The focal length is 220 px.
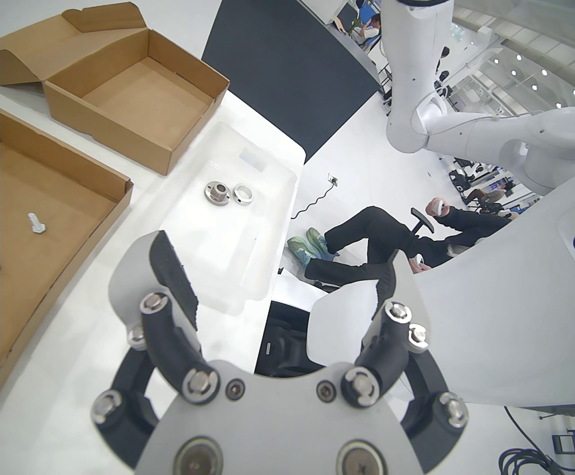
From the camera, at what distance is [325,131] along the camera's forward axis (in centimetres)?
115.0

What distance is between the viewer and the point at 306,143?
4.034 feet

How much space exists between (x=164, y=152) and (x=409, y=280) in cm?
40.1

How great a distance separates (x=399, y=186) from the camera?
3.266 metres

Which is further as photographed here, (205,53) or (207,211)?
(205,53)

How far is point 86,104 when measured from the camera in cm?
30.5

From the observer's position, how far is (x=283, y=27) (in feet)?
2.749

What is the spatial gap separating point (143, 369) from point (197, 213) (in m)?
0.369

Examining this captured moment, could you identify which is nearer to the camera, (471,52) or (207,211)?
(207,211)

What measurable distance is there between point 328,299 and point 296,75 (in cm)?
101.8

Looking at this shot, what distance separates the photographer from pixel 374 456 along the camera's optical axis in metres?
0.047

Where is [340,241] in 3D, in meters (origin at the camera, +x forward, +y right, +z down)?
(1.437, 0.402, 0.006)

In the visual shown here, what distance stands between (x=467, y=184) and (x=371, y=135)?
150.42 inches

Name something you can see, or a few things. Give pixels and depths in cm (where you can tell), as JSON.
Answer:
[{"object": "flanged metal bushing", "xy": [217, 193], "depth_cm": 43.5}, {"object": "clear plastic tray", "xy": [233, 269]}]

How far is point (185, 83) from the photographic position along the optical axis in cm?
53.6

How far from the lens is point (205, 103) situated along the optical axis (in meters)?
0.547

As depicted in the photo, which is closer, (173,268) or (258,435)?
(258,435)

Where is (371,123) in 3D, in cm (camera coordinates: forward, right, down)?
(378.2, 164.6, -209.1)
